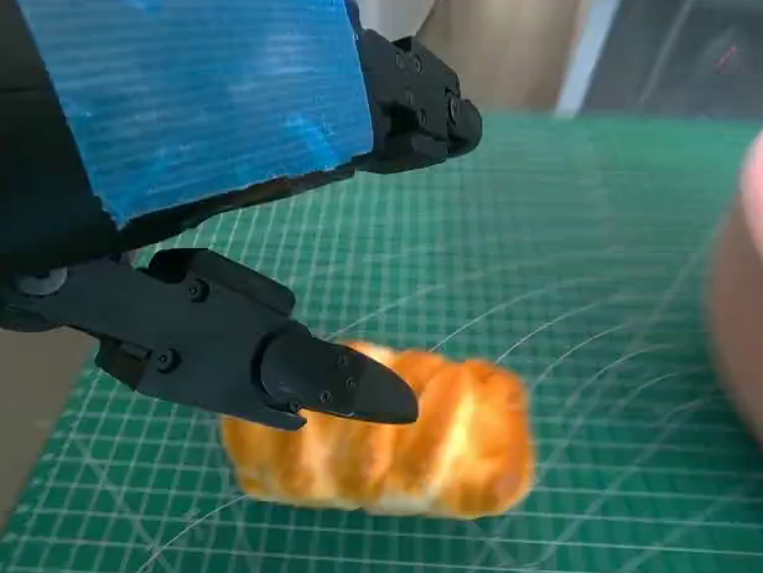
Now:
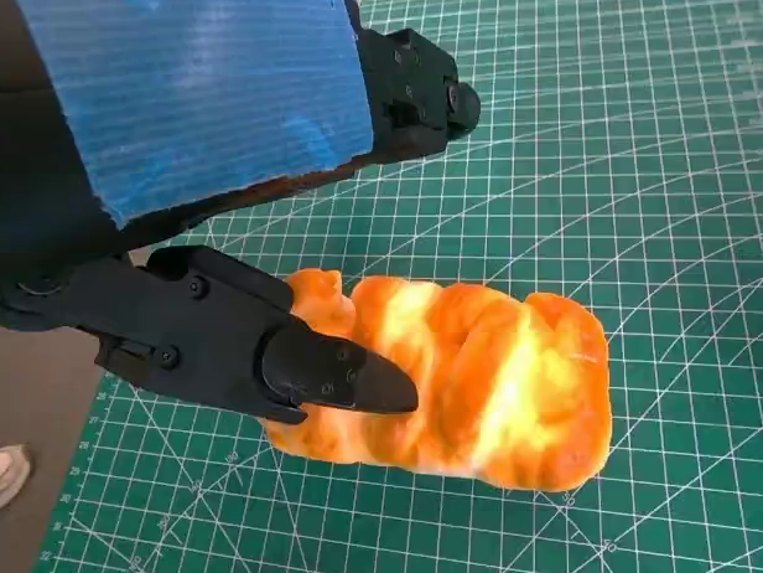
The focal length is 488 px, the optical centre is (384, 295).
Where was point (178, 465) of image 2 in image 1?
[133, 524]
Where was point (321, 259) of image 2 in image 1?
hidden
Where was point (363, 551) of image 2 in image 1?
out of view
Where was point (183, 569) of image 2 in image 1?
out of view
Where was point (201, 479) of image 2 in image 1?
[158, 536]
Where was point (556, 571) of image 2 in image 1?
out of view
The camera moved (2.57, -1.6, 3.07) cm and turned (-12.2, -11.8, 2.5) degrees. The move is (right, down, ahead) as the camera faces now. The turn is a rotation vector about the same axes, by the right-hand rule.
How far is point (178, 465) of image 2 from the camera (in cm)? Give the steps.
Match in image 1: (133, 524)
Lens distortion: small
With the camera's turn undone = (133, 524) rotated by (12.2, 11.8, -2.5) degrees = (269, 402)
Shift in x = 269 - 178 = 91 px
Pixels from centre = 269 - 384 = -115 px
Depth = (focal length · move right - pixels from centre · move ahead) / shift = (488 · 2.57 - (-115) · 3.07) / 91 = (1254.16 - (-353.05)) / 91 = 1607.21 / 91 = 17.7 cm
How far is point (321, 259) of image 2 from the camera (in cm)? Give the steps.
Match in image 1: hidden, so can't triangulate
Estimated depth ≈ 19.9 cm
